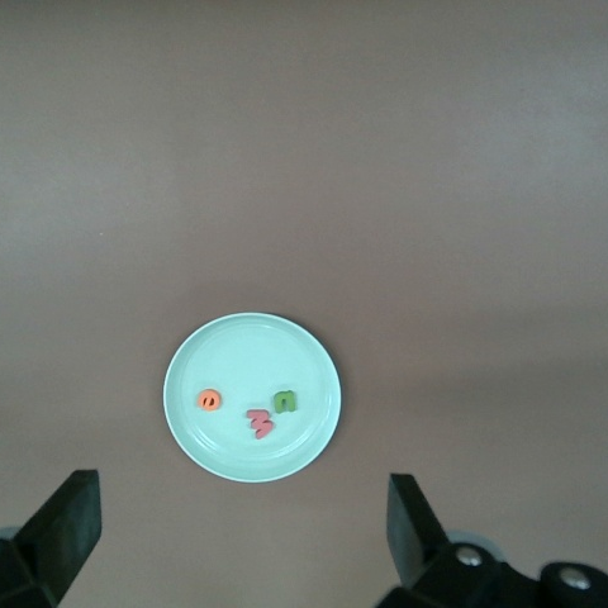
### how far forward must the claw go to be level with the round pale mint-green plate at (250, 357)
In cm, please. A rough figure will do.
39 centimeters

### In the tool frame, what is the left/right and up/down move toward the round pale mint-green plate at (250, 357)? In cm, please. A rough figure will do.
2 centimeters left, 5 centimeters down

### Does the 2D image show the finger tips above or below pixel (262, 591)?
above

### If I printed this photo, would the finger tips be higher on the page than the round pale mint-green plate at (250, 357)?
no

